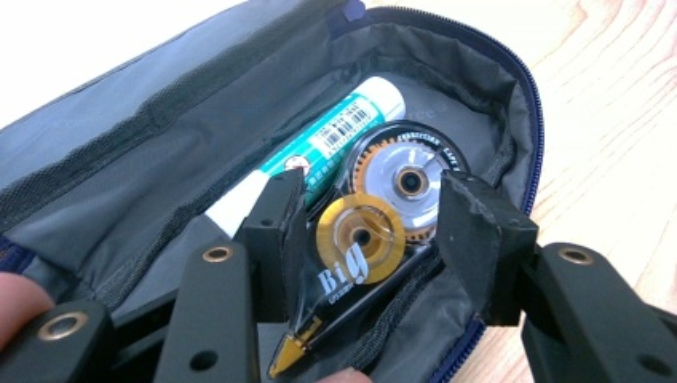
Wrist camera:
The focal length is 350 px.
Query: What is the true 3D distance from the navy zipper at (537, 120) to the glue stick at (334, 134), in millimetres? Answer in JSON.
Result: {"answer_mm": 76}
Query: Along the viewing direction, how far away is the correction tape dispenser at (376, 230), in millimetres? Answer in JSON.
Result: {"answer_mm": 109}
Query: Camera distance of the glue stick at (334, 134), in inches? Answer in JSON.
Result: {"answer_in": 5.6}
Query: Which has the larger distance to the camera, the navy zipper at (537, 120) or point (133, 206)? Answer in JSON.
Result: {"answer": "point (133, 206)"}
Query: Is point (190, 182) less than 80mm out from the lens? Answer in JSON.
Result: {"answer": false}
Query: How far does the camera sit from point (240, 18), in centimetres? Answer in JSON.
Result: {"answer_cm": 17.8}
